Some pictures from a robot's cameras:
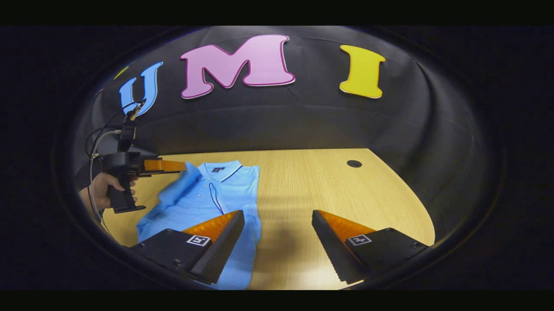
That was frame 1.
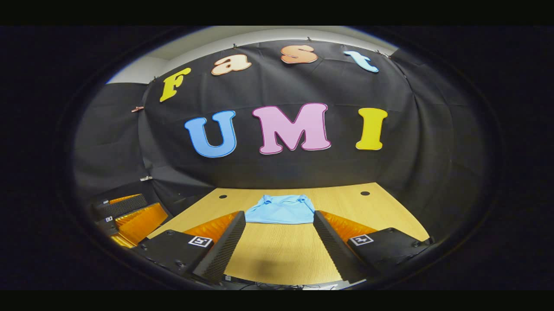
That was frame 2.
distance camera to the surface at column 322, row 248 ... 0.34 meters
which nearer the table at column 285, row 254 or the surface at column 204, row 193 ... the table at column 285, row 254
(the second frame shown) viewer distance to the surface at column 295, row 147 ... 0.69 meters
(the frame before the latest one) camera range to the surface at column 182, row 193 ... 0.32 meters
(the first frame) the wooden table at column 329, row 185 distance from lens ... 0.34 meters
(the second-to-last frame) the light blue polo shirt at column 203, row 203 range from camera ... 0.30 meters
